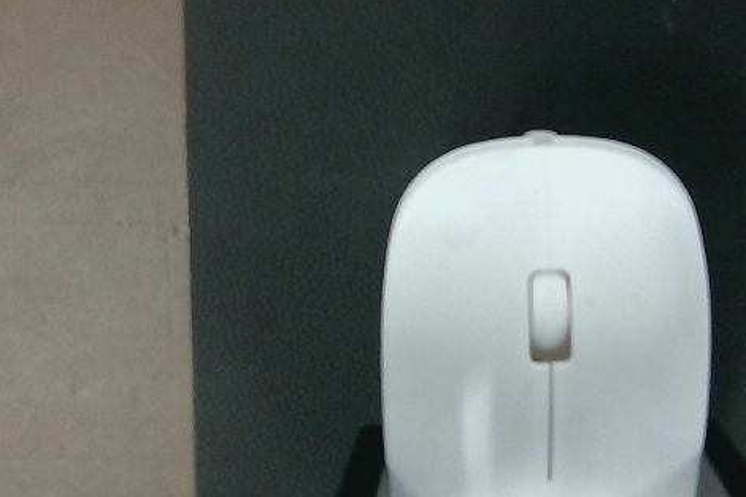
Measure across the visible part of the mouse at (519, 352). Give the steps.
Actual span ~ 6.0 cm
Opposite edges: (381, 352), (708, 352)
Span in the image = 708 - 381 = 327 px
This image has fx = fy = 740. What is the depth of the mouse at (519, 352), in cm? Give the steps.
Depth = focal length * actual span / span in the image = 740 * 6.0 / 327 = 13.6 cm
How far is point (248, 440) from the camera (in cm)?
17.6
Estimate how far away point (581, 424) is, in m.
0.136
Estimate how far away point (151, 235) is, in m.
0.159
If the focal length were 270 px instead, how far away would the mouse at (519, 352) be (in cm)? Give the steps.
Depth = focal length * actual span / span in the image = 270 * 6.0 / 327 = 5.0 cm
